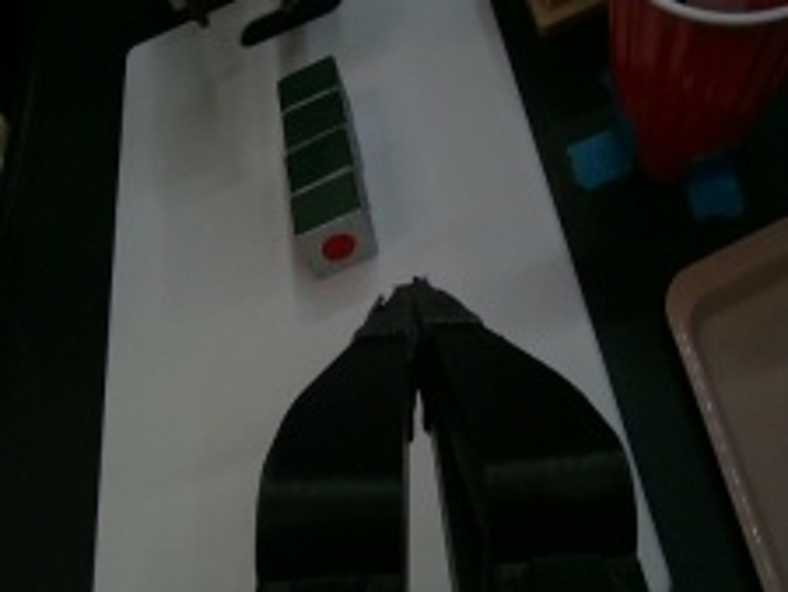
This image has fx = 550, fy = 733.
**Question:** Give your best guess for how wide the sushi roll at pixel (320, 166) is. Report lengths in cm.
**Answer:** 3.8 centimetres

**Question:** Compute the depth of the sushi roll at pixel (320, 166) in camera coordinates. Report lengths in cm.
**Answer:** 28.5 centimetres

